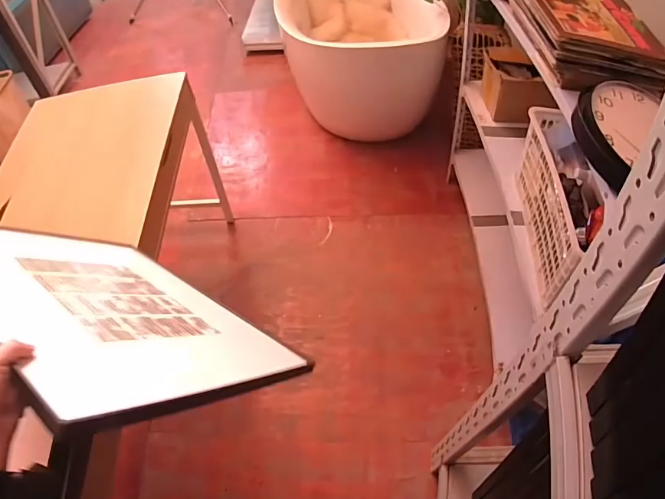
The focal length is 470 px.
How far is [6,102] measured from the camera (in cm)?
204.3

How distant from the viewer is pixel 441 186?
1998mm

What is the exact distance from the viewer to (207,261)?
1831mm

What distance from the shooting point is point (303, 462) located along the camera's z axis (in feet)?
4.407

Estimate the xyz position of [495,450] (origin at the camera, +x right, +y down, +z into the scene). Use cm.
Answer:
(53.7, 59.6, 131.1)

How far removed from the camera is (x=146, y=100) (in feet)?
4.059

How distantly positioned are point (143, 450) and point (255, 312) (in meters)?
0.630

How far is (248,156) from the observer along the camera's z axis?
7.032ft

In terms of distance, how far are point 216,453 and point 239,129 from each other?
5.040 feet

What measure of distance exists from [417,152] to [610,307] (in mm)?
1767

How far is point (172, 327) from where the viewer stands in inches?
24.77

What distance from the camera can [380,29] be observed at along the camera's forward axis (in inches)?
95.19

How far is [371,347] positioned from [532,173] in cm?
79.8

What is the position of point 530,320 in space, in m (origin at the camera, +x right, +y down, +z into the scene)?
(0.530, 0.171, 1.150)

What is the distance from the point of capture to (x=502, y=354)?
1292 mm

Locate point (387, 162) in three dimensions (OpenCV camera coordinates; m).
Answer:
(0.254, -0.383, 2.086)

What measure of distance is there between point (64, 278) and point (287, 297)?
115.3 cm
